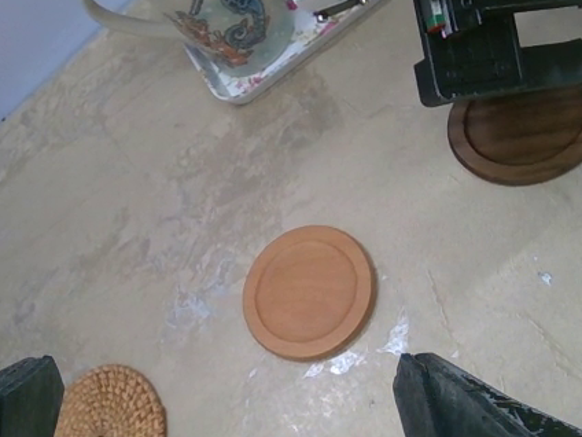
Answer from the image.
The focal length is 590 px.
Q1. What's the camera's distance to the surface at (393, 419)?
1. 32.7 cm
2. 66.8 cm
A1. 1

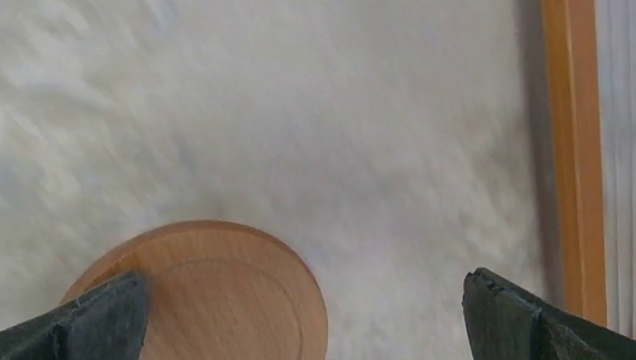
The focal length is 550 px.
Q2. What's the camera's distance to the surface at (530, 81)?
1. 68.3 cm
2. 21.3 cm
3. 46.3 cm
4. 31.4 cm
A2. 2

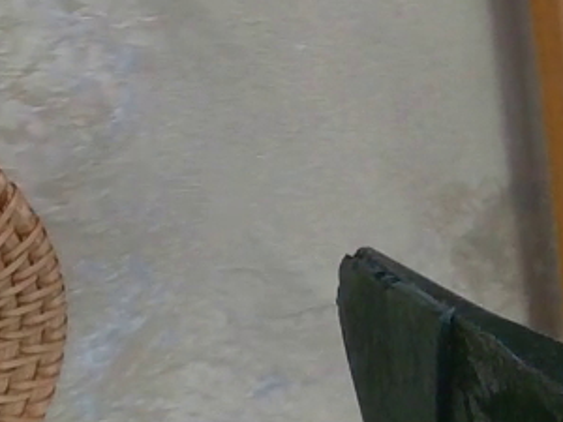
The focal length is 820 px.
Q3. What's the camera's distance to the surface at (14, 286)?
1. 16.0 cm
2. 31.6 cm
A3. 1

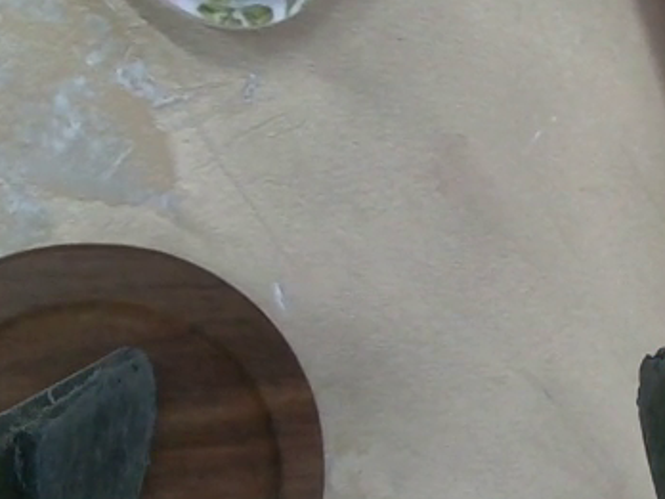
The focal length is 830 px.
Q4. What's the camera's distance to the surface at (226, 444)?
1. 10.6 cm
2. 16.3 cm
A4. 2

